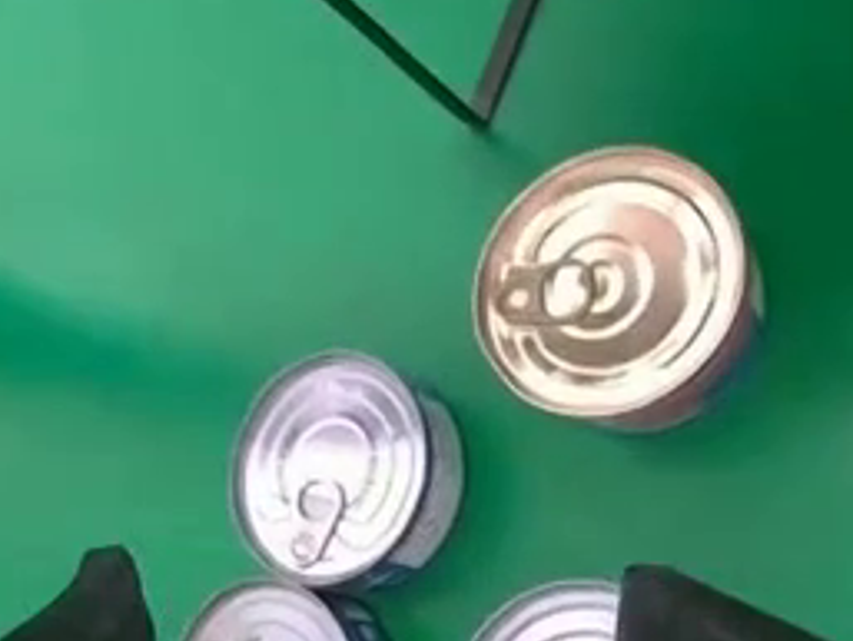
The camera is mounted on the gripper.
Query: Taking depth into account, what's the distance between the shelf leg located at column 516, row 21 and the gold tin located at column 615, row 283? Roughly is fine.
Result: approx. 148mm
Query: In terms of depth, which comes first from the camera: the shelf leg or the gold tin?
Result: the gold tin
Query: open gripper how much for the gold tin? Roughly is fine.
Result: approx. 89mm
